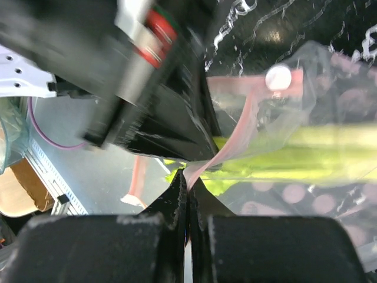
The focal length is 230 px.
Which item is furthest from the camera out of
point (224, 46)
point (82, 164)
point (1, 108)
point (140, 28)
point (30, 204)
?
point (30, 204)

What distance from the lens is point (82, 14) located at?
10.7cm

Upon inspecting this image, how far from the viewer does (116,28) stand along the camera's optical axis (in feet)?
0.355

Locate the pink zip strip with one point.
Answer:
(236, 138)

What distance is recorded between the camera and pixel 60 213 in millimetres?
719

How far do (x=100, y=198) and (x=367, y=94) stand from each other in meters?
0.589

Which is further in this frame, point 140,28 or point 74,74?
point 74,74

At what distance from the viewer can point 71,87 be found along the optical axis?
33.3cm

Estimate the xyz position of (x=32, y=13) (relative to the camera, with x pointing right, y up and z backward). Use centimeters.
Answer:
(-7.3, 6.0, -10.5)

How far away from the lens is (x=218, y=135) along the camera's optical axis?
0.186 meters

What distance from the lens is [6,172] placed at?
117.5 cm

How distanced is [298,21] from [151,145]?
250 mm

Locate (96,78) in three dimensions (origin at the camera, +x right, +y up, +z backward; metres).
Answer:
(-0.048, 0.033, -0.117)

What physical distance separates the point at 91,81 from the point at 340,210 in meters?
0.334

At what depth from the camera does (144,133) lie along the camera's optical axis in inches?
6.05

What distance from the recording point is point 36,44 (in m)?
0.113

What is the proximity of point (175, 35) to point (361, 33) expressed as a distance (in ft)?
0.835

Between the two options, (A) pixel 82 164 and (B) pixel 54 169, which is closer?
(A) pixel 82 164
